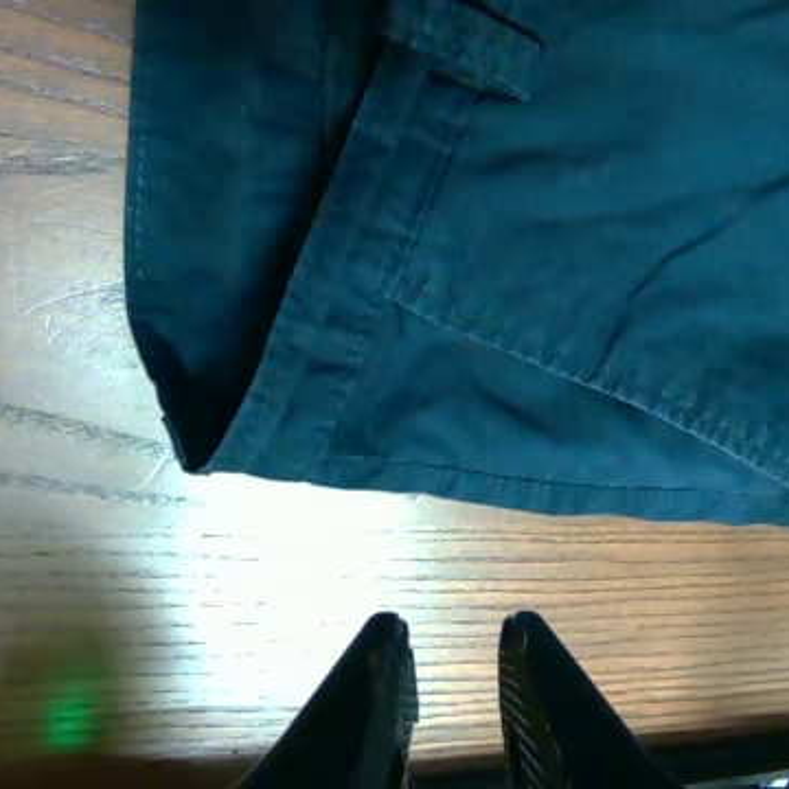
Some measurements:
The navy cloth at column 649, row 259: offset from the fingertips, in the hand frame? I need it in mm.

51 right / 22 up / 114 forward

